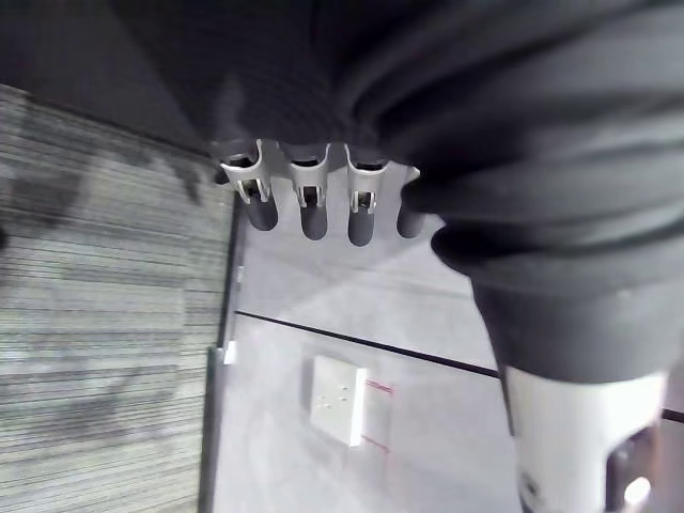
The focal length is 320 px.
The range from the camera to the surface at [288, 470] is 54.0 cm.
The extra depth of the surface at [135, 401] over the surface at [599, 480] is 51.0 cm.
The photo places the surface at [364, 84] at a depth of 6.3 cm.
